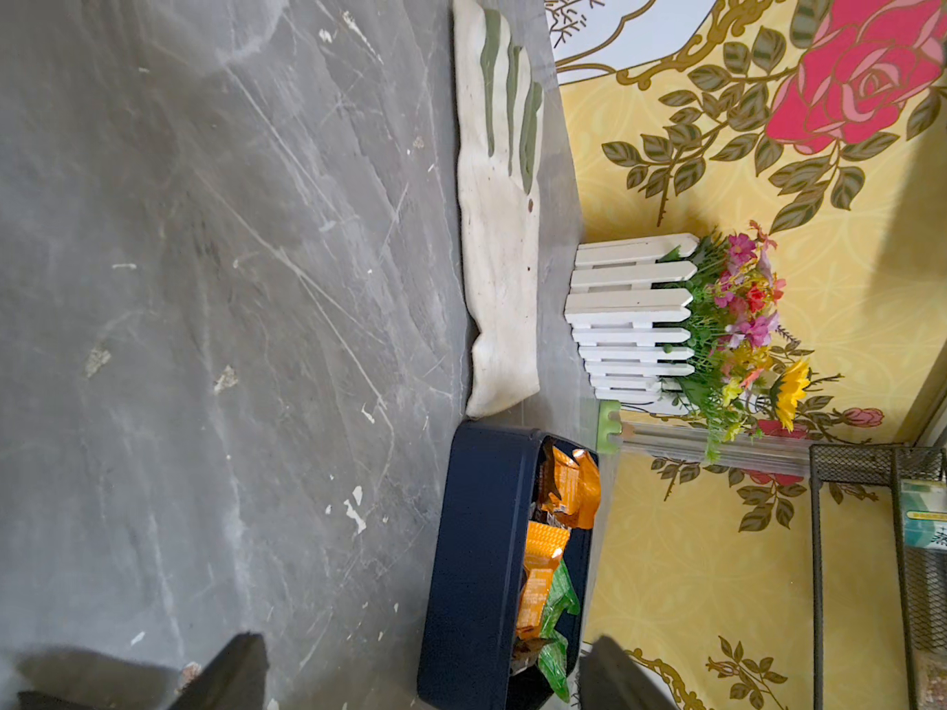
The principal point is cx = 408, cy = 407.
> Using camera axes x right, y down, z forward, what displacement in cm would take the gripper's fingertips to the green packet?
(12.3, 10.5, 28.1)
